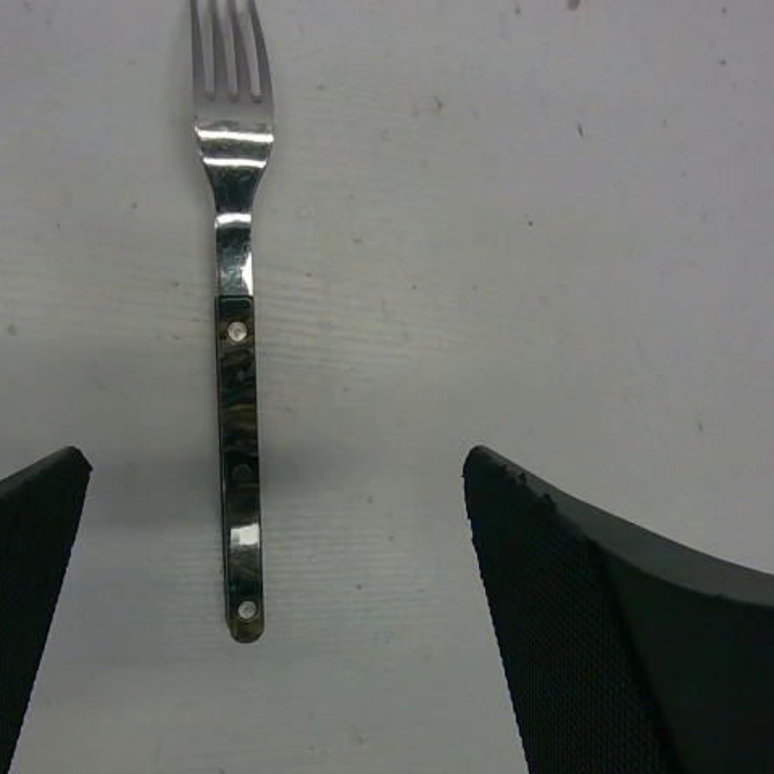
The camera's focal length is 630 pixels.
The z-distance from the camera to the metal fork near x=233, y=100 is 19.0cm.
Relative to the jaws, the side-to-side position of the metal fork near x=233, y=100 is 1.2cm to the left.
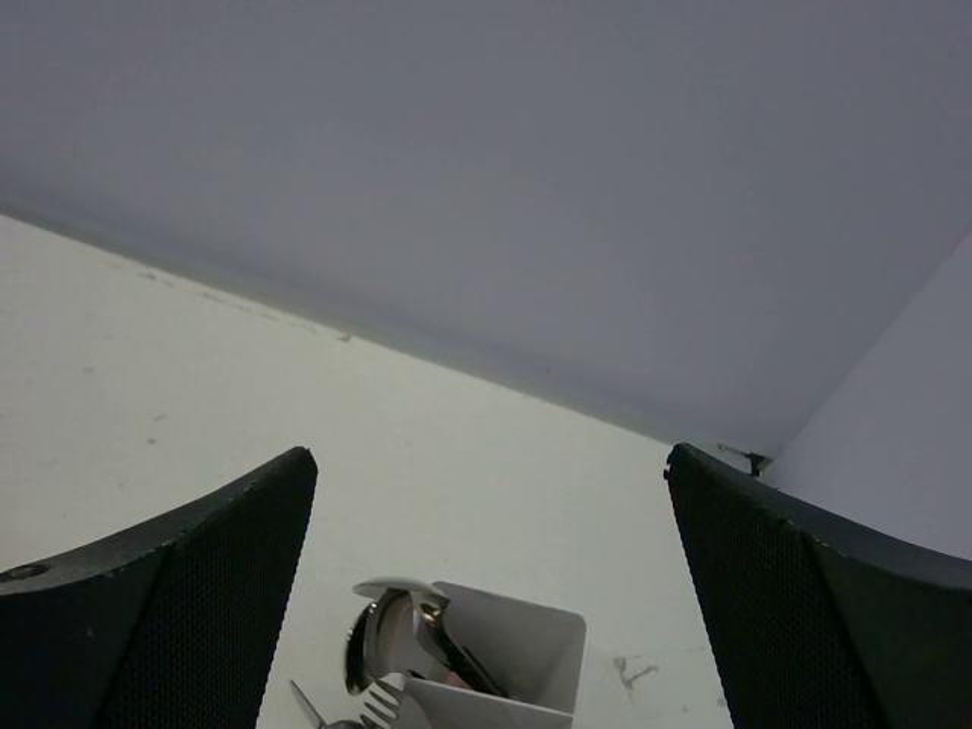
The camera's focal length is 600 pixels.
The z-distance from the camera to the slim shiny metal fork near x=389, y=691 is 29.5cm.
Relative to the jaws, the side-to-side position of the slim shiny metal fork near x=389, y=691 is 5.3cm to the left.
